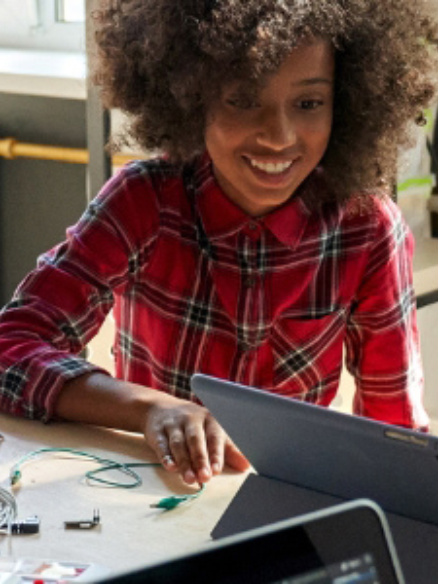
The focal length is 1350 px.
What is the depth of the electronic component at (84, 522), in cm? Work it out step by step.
Endpoints: (64, 528), (100, 514)
Real span ≈ 3.2 cm
Apparent span = √((100 − 64)² + (528 − 514)²) = 39 px
Depth = focal length × real span / apparent span = 1350 × 3.2 / 39 = 110.8 cm
